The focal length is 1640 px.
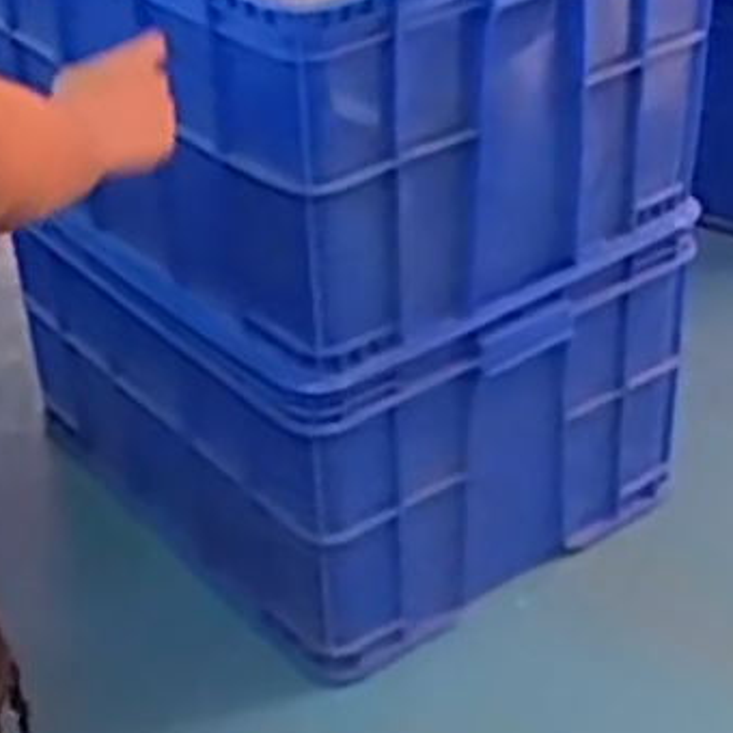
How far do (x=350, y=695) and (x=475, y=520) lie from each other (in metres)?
0.198

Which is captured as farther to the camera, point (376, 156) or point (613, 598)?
point (613, 598)

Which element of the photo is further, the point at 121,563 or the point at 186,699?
the point at 121,563

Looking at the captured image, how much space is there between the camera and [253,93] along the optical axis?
1246mm

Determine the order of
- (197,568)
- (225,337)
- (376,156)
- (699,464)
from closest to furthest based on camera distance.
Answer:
(376,156), (225,337), (197,568), (699,464)

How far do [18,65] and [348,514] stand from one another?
0.548 m

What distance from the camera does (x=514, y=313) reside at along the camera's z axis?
146.6cm

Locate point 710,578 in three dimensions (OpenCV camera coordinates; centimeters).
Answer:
(34.4, 21.2, 167.9)

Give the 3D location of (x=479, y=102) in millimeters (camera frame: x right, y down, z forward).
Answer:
(92, -215, 1331)

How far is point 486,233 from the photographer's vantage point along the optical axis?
1412 mm

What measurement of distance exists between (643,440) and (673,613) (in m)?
0.185

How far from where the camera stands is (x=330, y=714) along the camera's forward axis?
5.038 ft

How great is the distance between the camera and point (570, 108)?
4.624ft

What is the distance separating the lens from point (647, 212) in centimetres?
152.9

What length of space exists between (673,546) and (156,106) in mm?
865

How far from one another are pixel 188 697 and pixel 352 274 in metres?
0.456

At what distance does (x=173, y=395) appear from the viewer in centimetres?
156.0

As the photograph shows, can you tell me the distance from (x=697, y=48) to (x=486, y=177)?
0.263m

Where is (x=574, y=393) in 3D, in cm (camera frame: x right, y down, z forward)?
(19.9, 2.5, 159.2)

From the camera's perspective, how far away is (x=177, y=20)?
4.121 feet

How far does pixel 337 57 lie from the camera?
120.2 cm

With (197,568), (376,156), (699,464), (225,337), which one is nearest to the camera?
(376,156)
